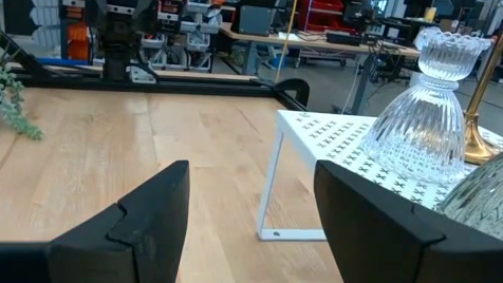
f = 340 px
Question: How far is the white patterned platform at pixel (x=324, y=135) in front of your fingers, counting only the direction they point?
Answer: 16 centimeters

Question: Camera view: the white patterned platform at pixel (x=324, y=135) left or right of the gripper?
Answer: right

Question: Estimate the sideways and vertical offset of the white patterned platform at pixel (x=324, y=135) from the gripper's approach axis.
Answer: 8 centimeters right, 6 centimeters down

